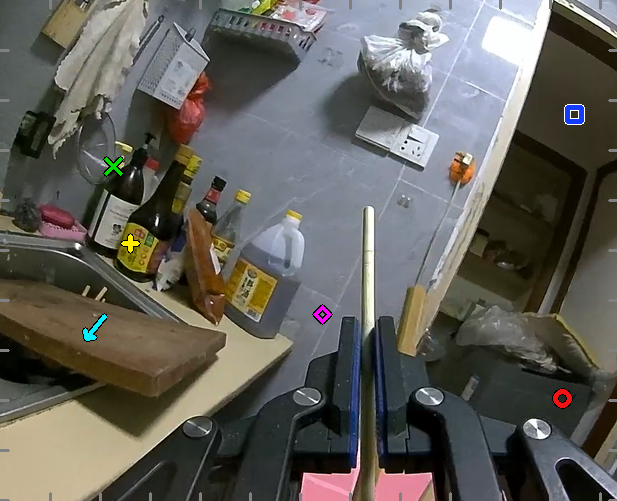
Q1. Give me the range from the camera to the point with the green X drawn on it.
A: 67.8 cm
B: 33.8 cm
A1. A

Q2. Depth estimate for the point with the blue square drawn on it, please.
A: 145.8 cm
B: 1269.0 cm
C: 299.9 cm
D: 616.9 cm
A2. A

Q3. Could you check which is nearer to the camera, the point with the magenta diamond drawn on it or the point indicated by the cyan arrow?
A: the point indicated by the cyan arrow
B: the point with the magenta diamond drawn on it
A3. A

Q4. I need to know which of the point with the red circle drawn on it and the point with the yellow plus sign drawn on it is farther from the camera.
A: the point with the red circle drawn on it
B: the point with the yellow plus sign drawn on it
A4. A

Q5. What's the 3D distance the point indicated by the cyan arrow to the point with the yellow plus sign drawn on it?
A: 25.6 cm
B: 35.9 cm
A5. B

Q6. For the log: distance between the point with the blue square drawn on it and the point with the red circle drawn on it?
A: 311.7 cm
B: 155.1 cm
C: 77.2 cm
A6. B

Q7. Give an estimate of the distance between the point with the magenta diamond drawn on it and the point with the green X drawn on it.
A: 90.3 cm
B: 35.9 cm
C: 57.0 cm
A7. C

